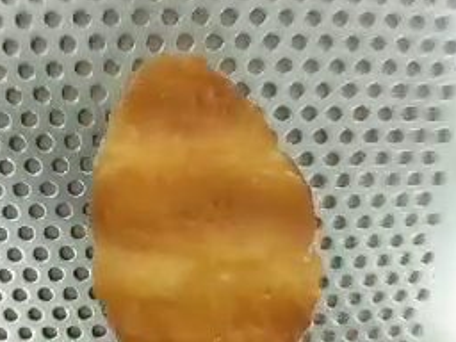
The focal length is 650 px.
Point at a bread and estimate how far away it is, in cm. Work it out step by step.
Location: (203, 225)
Edge pixels: (112, 327), (308, 320)
Size in the image = √((308 − 112)² + (327 − 320)²) = 196 px
True size ≈ 3.5 cm
Depth = focal length × true size / size in the image = 650 × 3.5 / 196 = 11.6 cm
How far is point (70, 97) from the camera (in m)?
0.180
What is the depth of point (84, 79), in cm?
17.7
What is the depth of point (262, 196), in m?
0.110
